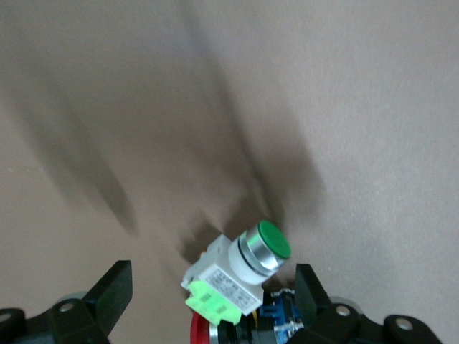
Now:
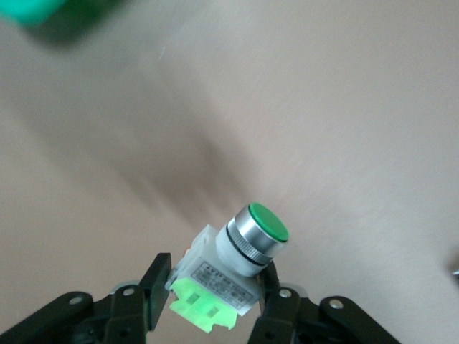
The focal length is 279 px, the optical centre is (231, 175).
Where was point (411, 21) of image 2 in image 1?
out of view
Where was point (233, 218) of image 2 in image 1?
moved
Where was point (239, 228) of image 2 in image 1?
moved
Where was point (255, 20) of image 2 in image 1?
out of view
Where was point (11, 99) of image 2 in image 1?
out of view
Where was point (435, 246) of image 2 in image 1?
out of view
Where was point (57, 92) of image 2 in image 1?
out of view
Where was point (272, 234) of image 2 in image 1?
moved
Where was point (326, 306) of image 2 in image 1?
on the gripper
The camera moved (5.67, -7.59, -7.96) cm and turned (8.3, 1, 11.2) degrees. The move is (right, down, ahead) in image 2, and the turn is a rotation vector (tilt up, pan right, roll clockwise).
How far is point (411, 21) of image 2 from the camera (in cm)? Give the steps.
Match in image 1: out of view, so can't triangulate
Depth ≈ 17.5 cm
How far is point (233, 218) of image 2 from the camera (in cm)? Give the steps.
Match in image 1: it moved, so can't triangulate
Depth ≈ 13.3 cm
